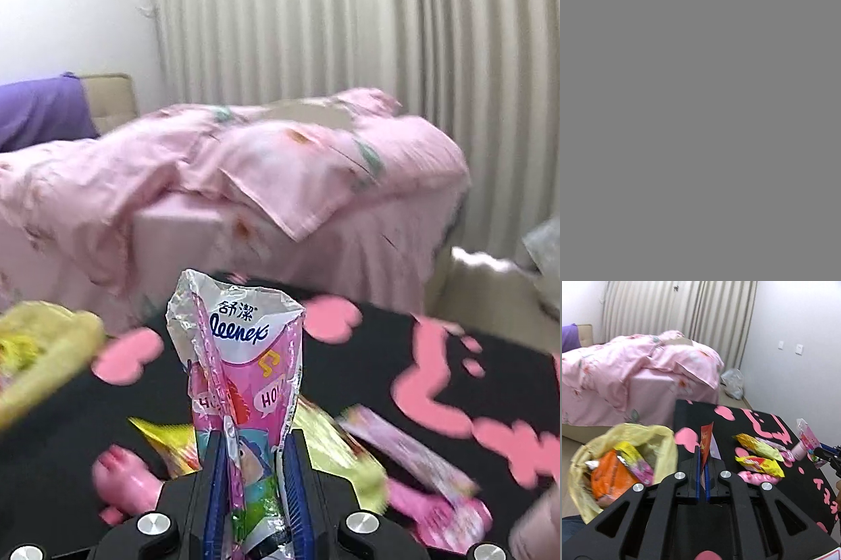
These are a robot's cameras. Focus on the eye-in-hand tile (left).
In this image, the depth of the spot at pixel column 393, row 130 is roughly 33.5in.
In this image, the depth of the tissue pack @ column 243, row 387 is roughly 4.7in.
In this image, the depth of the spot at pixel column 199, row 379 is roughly 4.9in.
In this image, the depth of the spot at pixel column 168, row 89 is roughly 107.0in.
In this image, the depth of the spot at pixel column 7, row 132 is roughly 66.8in.
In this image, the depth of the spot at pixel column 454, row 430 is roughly 12.1in.
